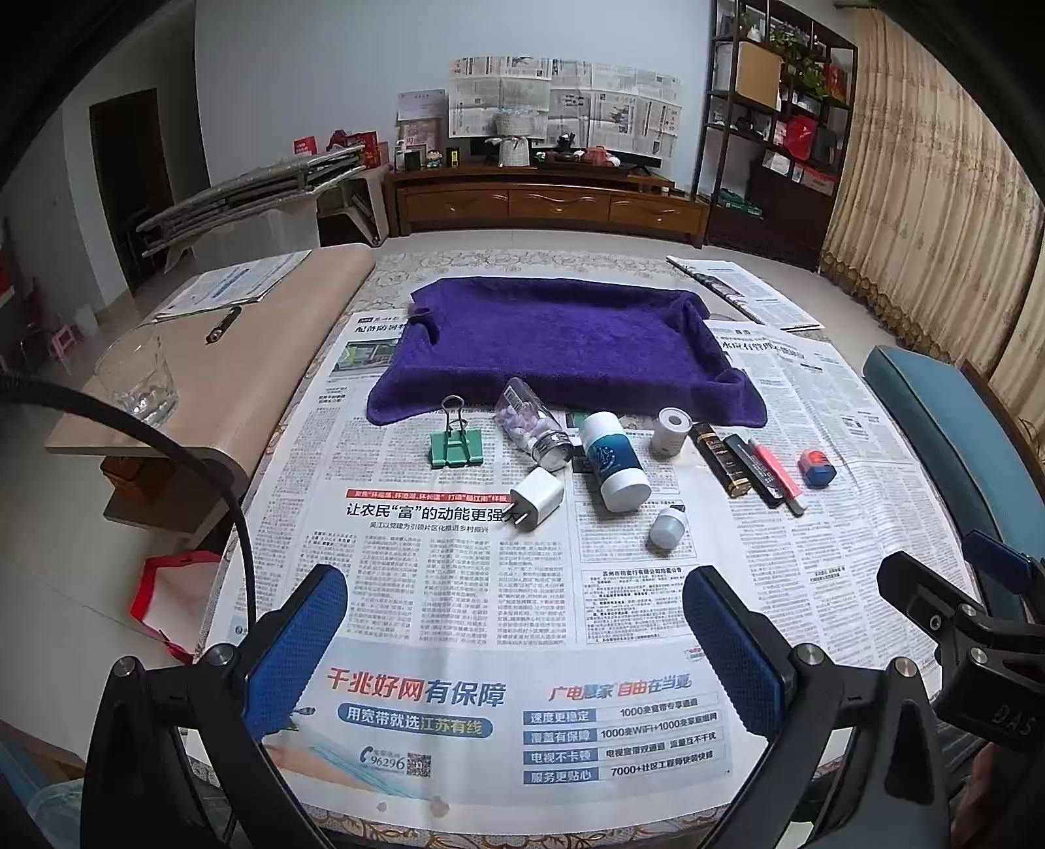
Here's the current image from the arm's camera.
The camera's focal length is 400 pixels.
> I'm curious how wide the white charger plug is. Give it in centimetres. A rough figure will do.
approximately 3 centimetres
> How much distance separates the camera from the purple towel, in centimetres? A rough figure will do.
approximately 43 centimetres
> how long the white charger plug in real life
Give it in centimetres. A rough figure will do.
approximately 4 centimetres
